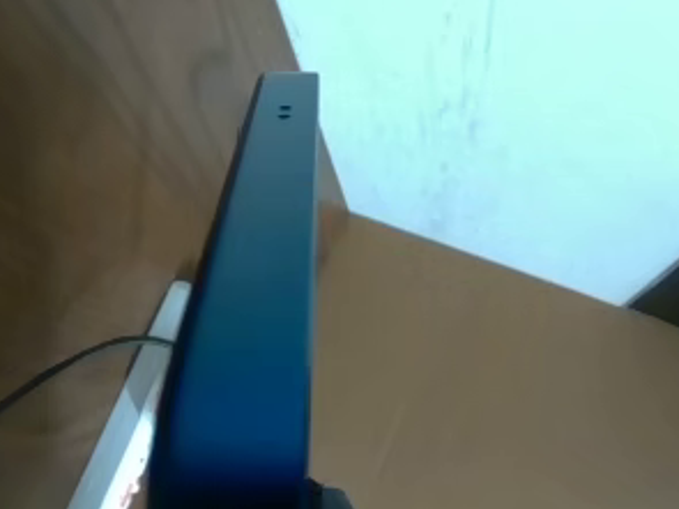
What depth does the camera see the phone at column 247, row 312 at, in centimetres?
~7.6 cm
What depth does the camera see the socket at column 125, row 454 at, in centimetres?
~52.3 cm
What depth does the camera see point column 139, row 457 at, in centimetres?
~54.7 cm
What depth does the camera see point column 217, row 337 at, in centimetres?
~7.3 cm
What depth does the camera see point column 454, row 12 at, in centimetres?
~48.3 cm
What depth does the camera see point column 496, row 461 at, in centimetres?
~89.3 cm
